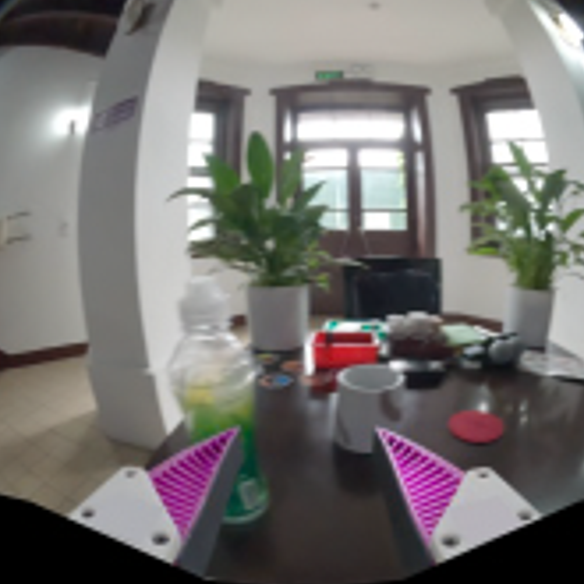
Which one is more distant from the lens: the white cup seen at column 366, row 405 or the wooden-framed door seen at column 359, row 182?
wooden-framed door

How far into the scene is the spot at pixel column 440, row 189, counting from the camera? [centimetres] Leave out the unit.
284.1

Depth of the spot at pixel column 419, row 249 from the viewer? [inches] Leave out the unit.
123.2

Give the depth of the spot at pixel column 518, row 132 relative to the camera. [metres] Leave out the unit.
2.184

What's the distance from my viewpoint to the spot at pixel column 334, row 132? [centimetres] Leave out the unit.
325.9

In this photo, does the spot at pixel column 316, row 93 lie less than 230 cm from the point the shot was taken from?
no

